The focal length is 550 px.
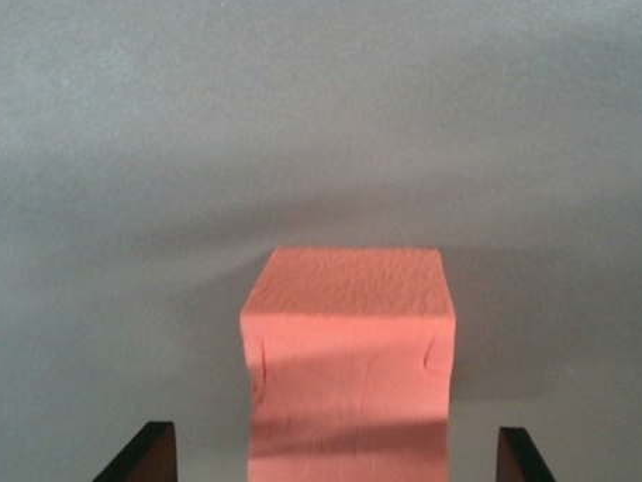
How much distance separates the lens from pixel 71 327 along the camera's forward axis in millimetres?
217

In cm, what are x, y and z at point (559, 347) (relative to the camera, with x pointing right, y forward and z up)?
(9.0, 19.8, -4.0)

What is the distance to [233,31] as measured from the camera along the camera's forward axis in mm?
179

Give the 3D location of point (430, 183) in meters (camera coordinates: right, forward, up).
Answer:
(0.038, 0.186, 0.020)

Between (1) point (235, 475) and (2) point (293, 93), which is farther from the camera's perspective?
(1) point (235, 475)

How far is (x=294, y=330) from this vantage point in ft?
0.463

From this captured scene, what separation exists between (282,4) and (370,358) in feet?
0.372

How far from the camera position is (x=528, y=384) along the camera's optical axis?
20.4cm

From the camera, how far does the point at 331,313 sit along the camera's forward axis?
14.2 centimetres

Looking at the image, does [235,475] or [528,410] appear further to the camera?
[235,475]

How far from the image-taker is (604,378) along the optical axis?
199mm

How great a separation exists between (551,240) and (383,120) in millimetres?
73

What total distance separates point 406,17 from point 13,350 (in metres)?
0.192

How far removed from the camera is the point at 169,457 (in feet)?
0.491

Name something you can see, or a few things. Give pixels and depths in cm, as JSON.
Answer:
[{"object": "orange block", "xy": [349, 358], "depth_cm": 14.1}]

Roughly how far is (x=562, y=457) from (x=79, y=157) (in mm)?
216

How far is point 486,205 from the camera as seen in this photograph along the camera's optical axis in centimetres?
18.6

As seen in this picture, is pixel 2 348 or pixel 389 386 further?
pixel 2 348
